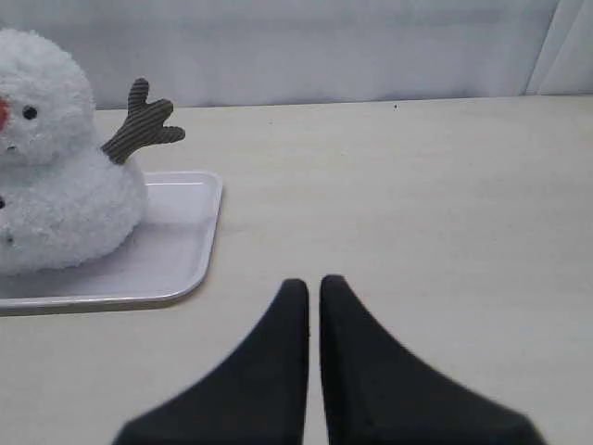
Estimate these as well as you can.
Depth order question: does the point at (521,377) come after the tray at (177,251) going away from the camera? No.
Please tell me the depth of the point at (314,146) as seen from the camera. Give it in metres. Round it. The point at (314,146) sits about 0.56 metres away.
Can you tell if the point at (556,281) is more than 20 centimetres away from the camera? Yes.
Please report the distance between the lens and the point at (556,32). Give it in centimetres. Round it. The point at (556,32) sits about 65 centimetres away.
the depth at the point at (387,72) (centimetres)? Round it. Estimated at 69 centimetres.
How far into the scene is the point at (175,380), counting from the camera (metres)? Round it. About 0.30 metres.
